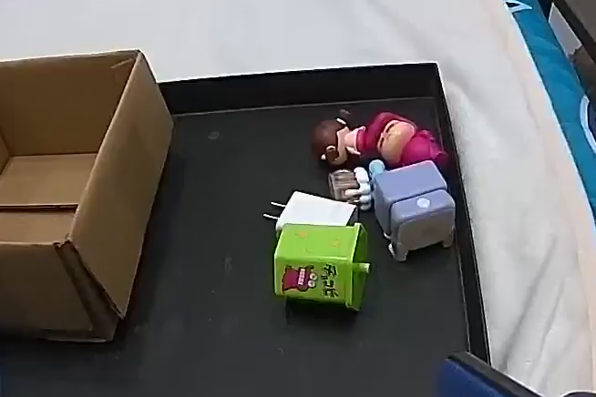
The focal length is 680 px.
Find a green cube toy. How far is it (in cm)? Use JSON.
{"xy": [321, 264], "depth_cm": 38.5}
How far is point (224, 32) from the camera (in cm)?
68.2
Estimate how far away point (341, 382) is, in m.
0.377
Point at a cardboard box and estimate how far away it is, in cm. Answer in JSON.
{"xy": [12, 222], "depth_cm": 50.9}
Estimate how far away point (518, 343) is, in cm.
35.5
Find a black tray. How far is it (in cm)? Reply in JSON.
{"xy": [224, 391], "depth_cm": 38.7}
